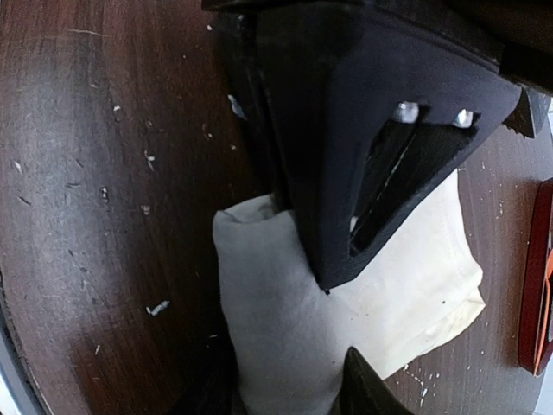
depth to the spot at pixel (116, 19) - 81 mm
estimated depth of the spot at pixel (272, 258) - 75 mm
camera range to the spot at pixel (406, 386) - 137 mm
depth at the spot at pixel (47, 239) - 71 mm
